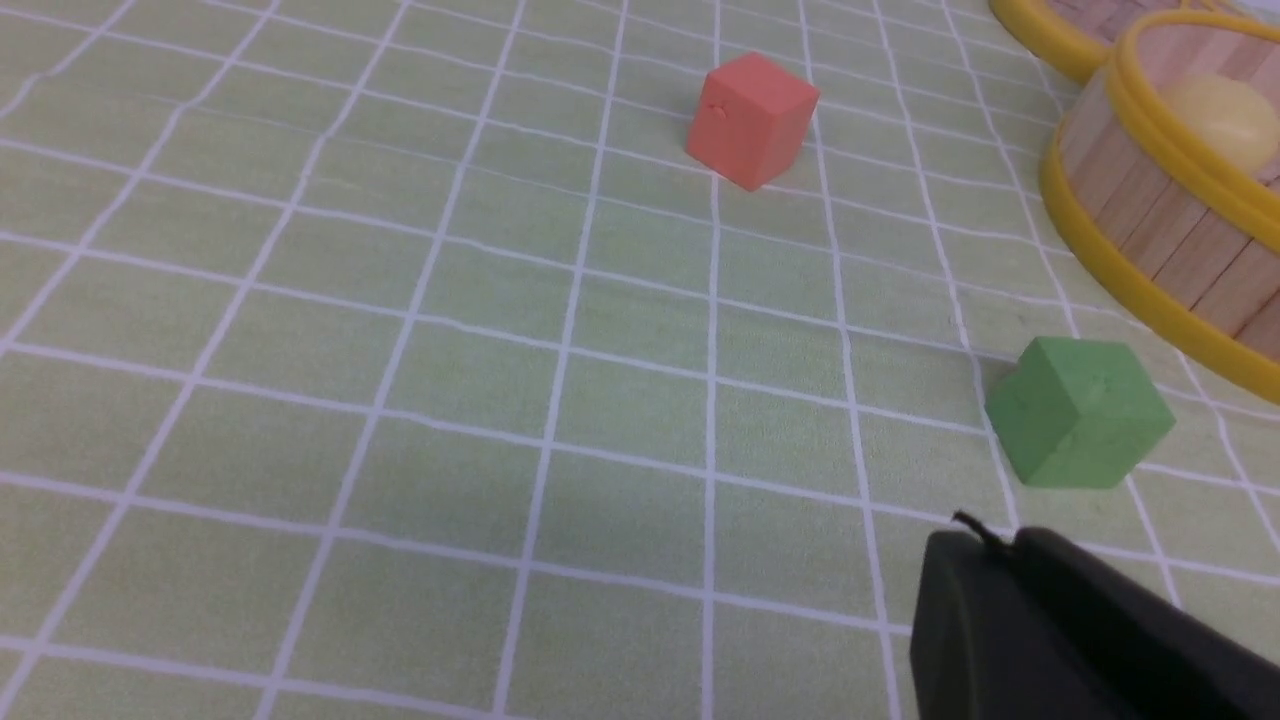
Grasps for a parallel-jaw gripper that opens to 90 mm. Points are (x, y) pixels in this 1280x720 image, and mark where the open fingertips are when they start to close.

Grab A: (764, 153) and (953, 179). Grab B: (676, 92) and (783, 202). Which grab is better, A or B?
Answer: B

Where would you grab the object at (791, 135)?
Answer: [[689, 105], [801, 175]]

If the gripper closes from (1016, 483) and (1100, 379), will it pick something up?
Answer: Yes

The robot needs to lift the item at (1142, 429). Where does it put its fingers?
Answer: [[1010, 356], [1133, 512]]

